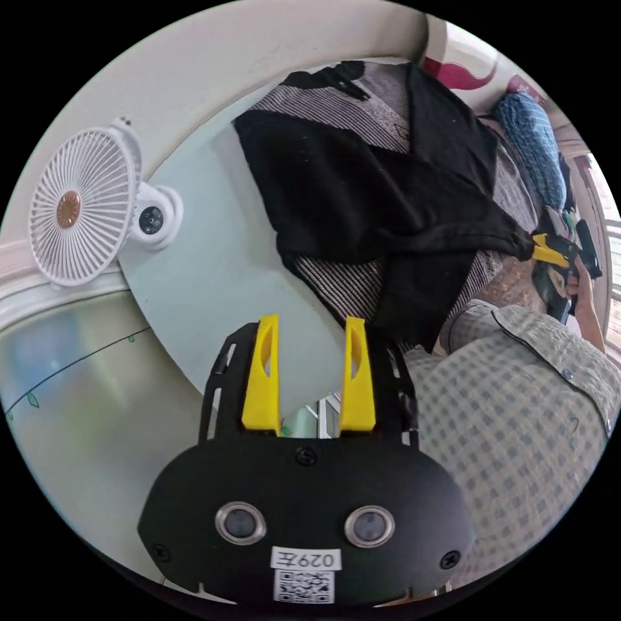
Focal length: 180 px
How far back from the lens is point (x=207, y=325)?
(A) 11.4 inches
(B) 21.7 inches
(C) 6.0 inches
(A) 11.4 inches

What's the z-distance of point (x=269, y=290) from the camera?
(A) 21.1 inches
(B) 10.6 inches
(B) 10.6 inches

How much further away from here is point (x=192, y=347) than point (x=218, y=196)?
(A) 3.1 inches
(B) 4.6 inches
(A) 3.1 inches

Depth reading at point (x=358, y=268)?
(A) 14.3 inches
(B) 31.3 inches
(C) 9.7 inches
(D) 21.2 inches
(C) 9.7 inches

